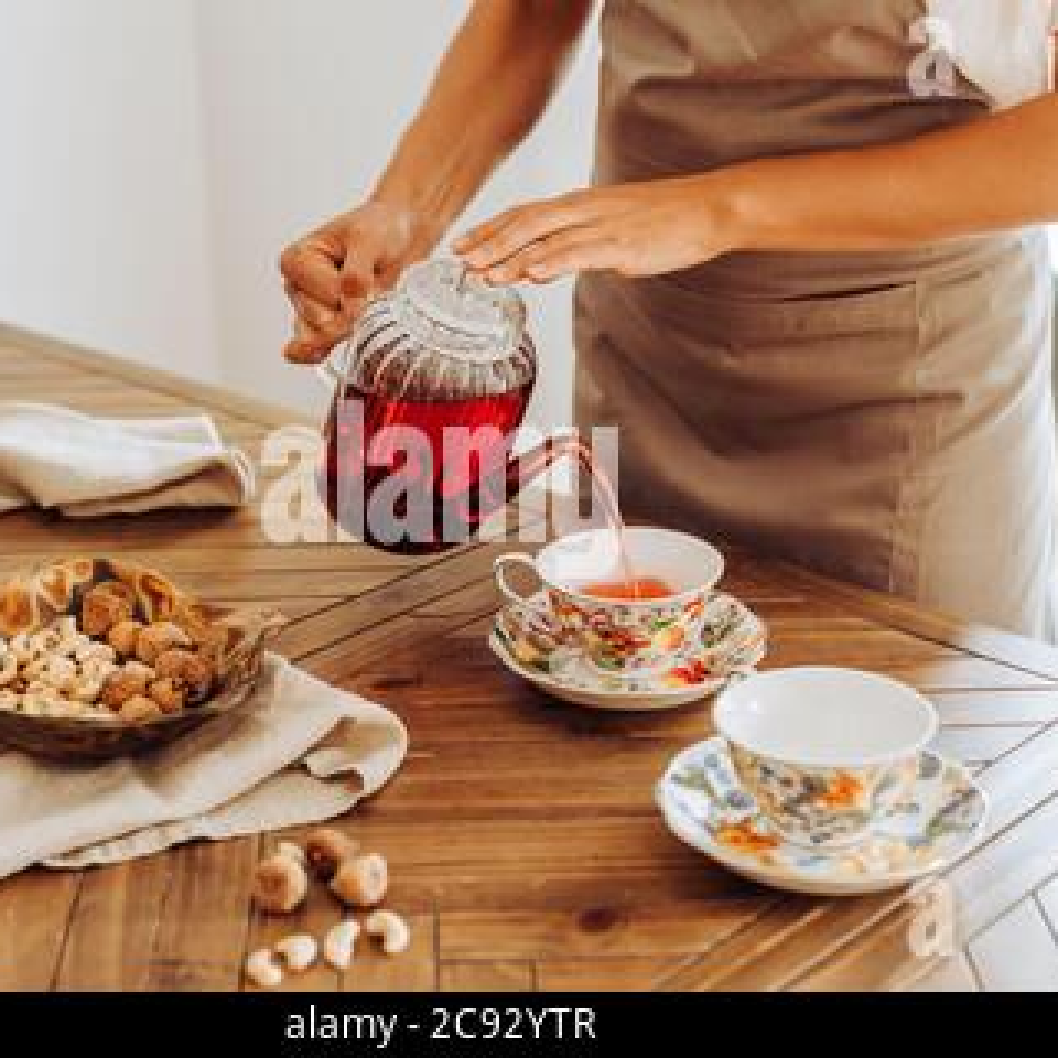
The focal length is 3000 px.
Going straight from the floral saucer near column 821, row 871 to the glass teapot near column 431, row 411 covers 1 ft.
